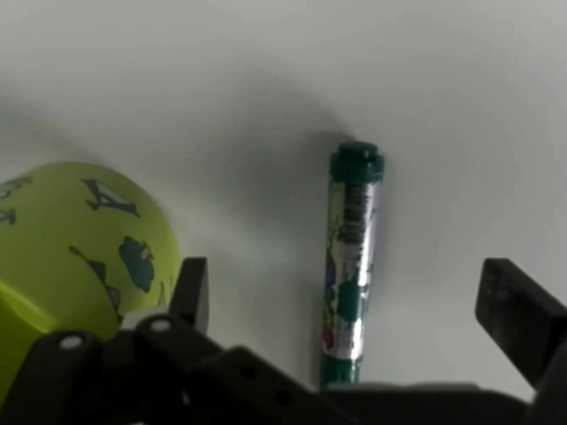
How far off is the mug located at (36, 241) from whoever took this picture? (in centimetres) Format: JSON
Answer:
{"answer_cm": 13.6}
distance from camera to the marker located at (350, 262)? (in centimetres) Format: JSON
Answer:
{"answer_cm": 19.4}
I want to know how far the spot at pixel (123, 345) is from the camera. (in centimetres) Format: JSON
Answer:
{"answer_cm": 11.3}
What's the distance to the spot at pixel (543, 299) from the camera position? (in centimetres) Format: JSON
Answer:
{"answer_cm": 13.3}
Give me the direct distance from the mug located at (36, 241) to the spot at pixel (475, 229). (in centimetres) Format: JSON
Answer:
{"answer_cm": 15.9}
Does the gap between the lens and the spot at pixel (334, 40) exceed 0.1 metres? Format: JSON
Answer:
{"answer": true}
